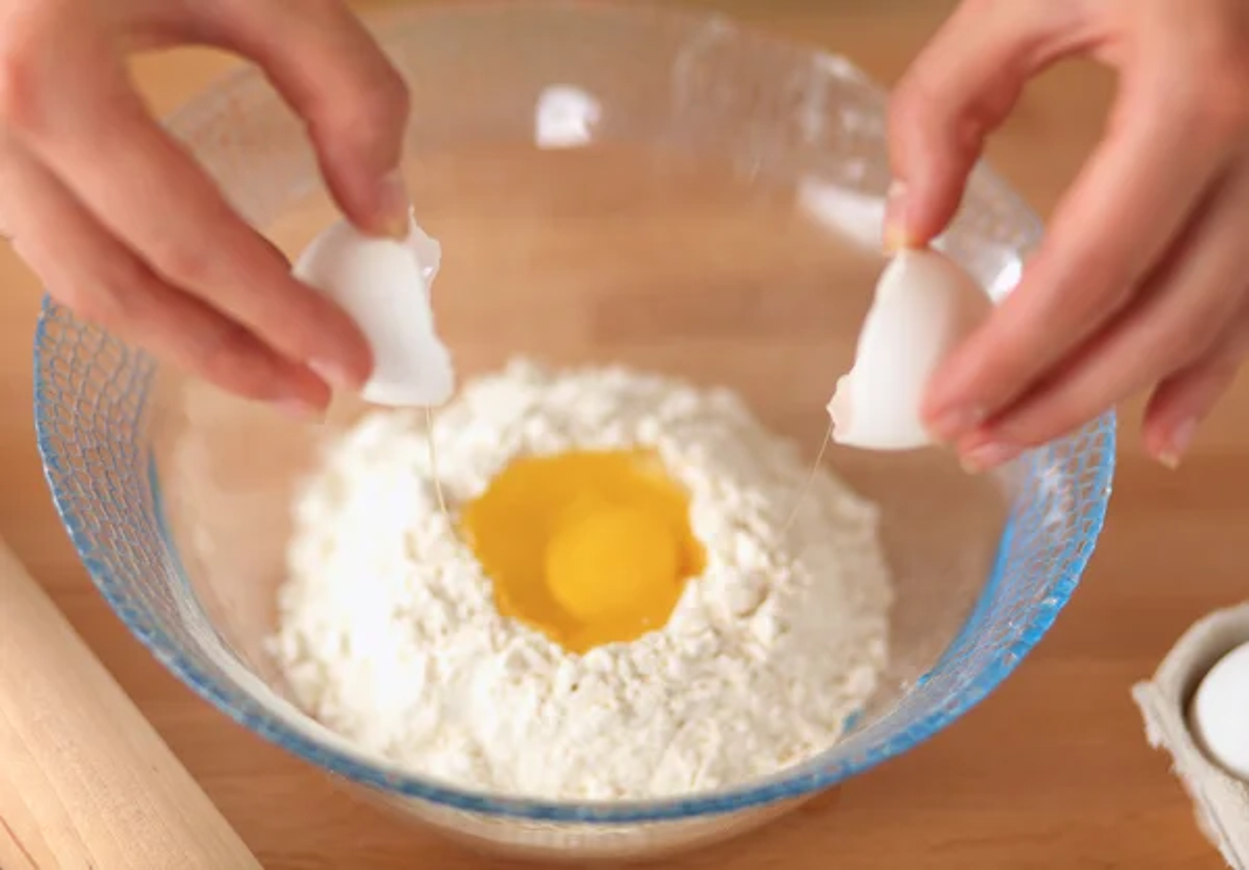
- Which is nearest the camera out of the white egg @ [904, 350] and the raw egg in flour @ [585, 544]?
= white egg
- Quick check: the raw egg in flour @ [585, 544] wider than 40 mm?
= yep
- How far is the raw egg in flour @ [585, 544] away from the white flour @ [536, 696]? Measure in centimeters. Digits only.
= 4.9
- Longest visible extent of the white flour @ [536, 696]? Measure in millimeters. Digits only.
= 145
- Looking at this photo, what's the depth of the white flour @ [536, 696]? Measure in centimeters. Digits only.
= 46.9
